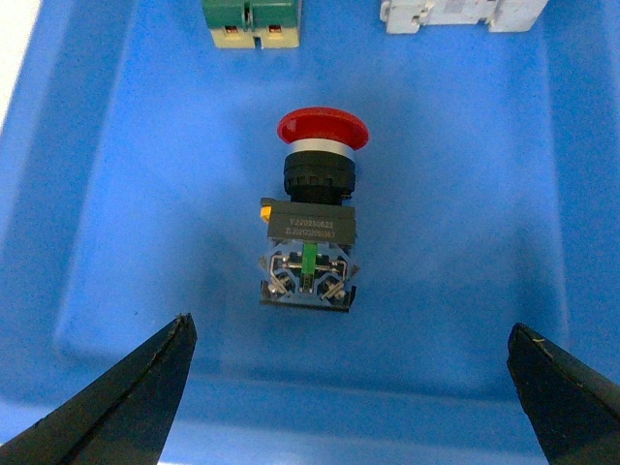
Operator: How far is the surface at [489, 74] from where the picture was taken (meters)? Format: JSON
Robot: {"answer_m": 0.191}
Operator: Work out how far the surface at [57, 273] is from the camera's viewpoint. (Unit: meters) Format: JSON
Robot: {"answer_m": 0.162}
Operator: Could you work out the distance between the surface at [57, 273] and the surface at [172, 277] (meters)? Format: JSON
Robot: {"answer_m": 0.047}
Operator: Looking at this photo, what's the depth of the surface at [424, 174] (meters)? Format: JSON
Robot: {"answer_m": 0.178}
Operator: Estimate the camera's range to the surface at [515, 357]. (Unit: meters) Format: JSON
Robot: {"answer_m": 0.096}
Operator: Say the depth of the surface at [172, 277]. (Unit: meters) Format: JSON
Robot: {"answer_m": 0.168}
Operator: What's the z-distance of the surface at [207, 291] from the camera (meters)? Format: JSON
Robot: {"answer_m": 0.166}
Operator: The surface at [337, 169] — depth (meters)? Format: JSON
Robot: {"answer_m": 0.150}
